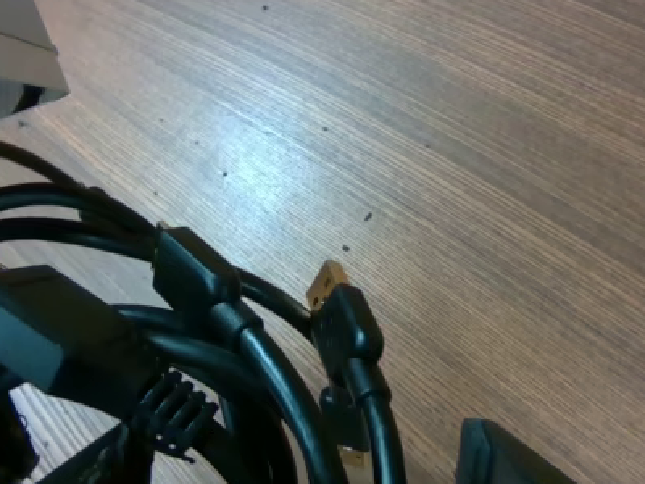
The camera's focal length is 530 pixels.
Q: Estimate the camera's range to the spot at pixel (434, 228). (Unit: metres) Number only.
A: 0.316
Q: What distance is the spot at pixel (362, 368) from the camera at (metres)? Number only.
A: 0.109
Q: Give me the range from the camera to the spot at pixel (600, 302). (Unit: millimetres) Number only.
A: 279
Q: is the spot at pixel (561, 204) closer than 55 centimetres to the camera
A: yep
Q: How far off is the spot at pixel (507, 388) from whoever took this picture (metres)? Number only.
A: 0.277
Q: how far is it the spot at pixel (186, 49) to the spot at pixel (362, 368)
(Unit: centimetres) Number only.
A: 37.8
